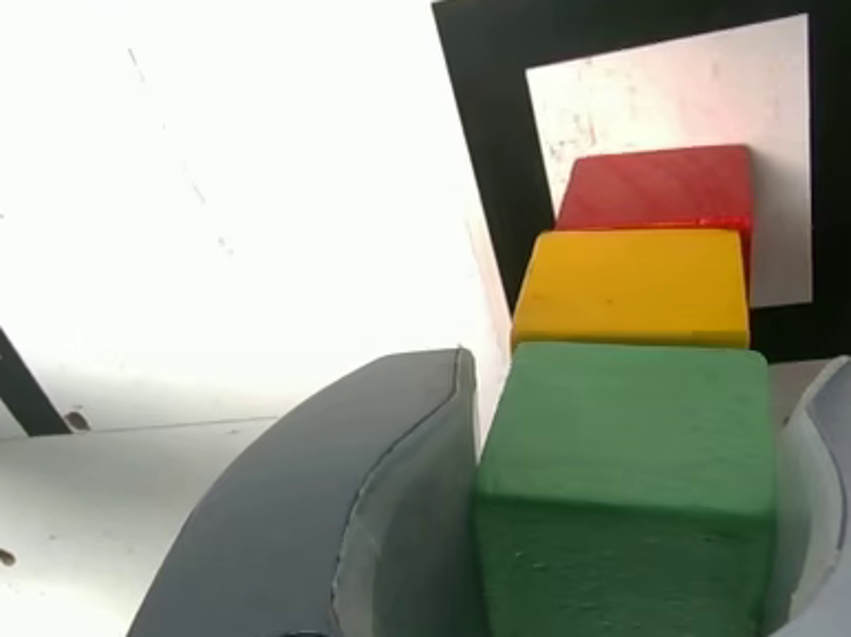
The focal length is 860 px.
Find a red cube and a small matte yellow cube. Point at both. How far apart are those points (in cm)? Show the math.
Red cube: pixel (697, 184), depth ≈ 18.7 cm
Small matte yellow cube: pixel (616, 287), depth ≈ 15.6 cm
Difference across the image ≈ 3.6 cm
Depth difference = 18.7 - 15.6 = 3.1 cm
Distance = sqrt(difference across the image^2 + depth difference^2) = sqrt(3.6^2 + 3.1^2) = 4.8 cm
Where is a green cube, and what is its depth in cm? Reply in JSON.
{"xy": [625, 479], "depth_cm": 11.2}
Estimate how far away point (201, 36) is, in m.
0.207
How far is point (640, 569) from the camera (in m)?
0.112
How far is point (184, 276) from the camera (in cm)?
25.4
